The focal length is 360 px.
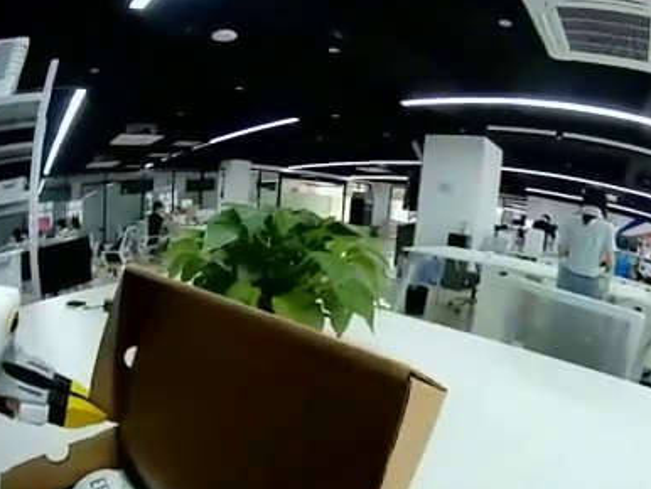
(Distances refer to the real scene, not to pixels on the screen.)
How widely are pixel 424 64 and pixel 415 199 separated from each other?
2.74 metres

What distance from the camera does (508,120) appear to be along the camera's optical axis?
450.8 centimetres

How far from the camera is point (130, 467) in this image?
0.845ft

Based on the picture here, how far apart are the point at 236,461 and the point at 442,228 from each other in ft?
18.07

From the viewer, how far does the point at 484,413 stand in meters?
0.48

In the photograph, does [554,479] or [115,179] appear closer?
[554,479]

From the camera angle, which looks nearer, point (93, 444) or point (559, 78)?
point (93, 444)

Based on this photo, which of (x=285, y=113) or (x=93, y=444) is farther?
(x=285, y=113)

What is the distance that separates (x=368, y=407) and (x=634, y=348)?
0.95m

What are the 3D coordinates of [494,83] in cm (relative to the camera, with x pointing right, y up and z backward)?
(174.4, 190.9, -336.9)

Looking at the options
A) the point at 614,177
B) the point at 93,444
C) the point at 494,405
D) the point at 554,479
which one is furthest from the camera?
the point at 614,177

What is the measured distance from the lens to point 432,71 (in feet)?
11.36

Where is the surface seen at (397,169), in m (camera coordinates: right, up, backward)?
(1.167, 1.307, -5.900)

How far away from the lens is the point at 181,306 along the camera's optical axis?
0.24 meters

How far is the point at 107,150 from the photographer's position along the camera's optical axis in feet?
18.49

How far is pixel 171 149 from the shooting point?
6.36m

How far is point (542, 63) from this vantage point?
266.0cm

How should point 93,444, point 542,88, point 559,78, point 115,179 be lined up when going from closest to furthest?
point 93,444 < point 559,78 < point 542,88 < point 115,179

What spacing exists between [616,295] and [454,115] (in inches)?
141.26

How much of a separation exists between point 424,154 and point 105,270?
16.497 ft

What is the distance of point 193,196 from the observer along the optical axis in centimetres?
653.7

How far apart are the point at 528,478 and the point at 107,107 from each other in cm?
575.1

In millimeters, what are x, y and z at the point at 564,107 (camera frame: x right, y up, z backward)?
(2486, 1720, -3117)
